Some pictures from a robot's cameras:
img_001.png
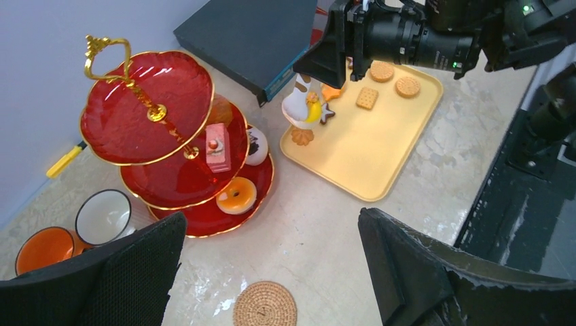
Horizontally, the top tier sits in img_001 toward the left.
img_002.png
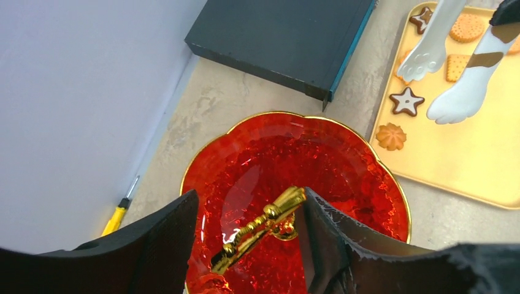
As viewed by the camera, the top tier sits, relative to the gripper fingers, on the right.
